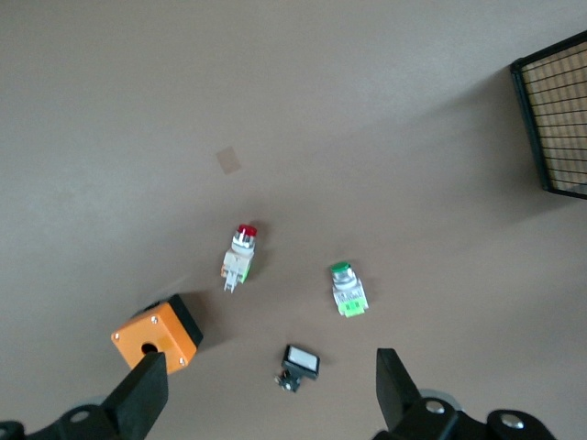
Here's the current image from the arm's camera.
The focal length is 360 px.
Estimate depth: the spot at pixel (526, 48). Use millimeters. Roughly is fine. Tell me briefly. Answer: Approximately 394 millimetres.
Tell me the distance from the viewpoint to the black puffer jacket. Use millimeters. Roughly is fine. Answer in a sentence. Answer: I can't see the black puffer jacket here.
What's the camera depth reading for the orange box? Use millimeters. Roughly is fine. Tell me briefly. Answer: About 432 millimetres.
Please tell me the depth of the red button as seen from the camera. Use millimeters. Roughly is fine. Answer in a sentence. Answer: It's about 436 millimetres away.
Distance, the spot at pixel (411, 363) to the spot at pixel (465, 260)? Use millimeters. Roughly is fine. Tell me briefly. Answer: Estimated: 161 millimetres.
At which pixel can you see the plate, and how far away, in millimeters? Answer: I can't tell, because I don't see any plate.
